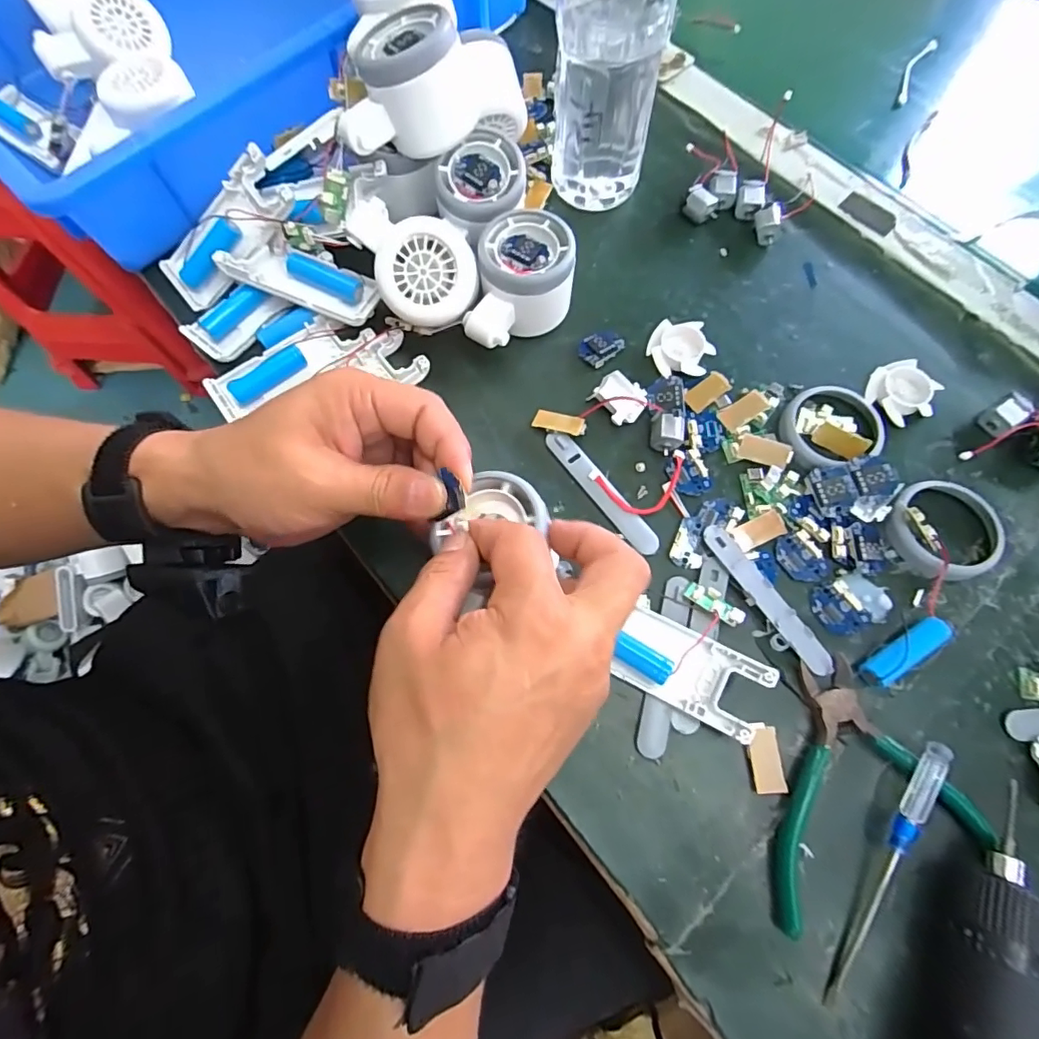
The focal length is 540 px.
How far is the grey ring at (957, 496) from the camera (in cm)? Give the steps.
Opposite edges: (883, 531), (1005, 531)
Physical span across the line of sight ~ 6.8 cm
Span in the image = 1005 - 883 = 122 px
Depth = focal length * physical span / span in the image = 540 * 6.8 / 122 = 30.1 cm
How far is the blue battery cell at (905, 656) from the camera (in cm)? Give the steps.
Opposite edges: (866, 682), (947, 622)
Physical span across the line of sight ~ 5.3 cm
Span in the image = sqrt((947 - 866)**2 + (682 - 622)**2) = 101 px
Depth = focal length * physical span / span in the image = 540 * 5.3 / 101 = 28.3 cm
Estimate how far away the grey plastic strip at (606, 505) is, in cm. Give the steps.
Opposite edges: (548, 433), (655, 553)
Physical span across the line of sight ~ 9.6 cm
Span in the image = sqrt((655 - 548)**2 + (553 - 433)**2) = 161 px
Depth = focal length * physical span / span in the image = 540 * 9.6 / 161 = 32.2 cm
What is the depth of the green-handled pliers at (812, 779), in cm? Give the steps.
Opposite edges: (801, 663), (799, 937)
Physical span across the line of sight ~ 13.2 cm
Span in the image = sqrt((801 - 799)**2 + (937 - 663)**2) = 274 px
Depth = focal length * physical span / span in the image = 540 * 13.2 / 274 = 26.0 cm
